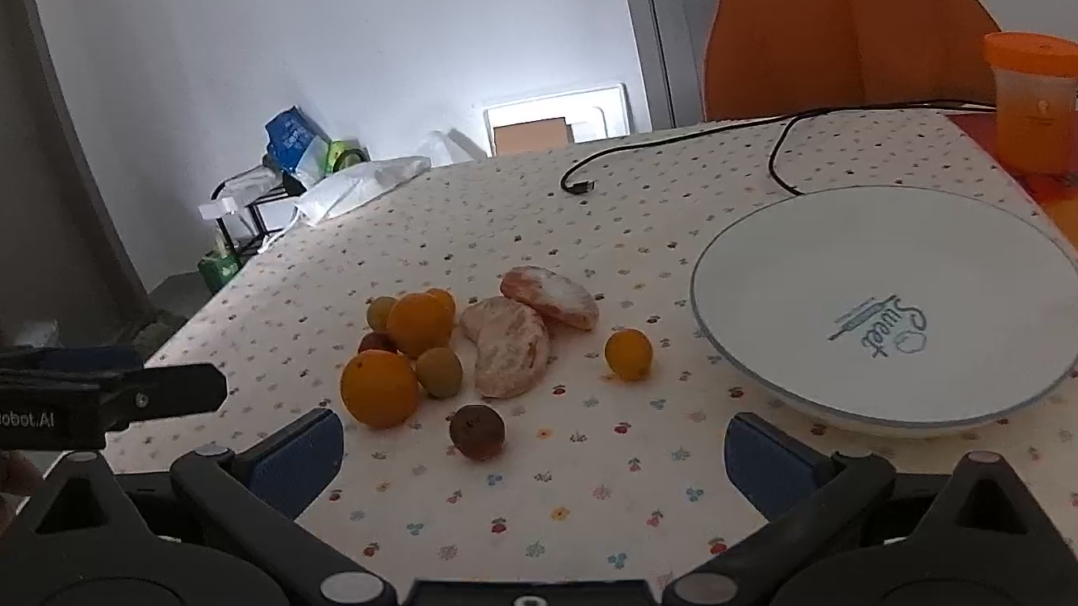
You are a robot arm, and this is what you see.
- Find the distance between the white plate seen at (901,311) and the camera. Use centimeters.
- I'd say 26.9 cm.
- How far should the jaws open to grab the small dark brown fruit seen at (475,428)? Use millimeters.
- That'd be about 25 mm.
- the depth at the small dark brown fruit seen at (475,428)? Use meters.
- About 0.262 m from the camera.
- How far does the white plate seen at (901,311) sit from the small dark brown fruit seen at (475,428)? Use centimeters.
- About 22.2 cm apart.
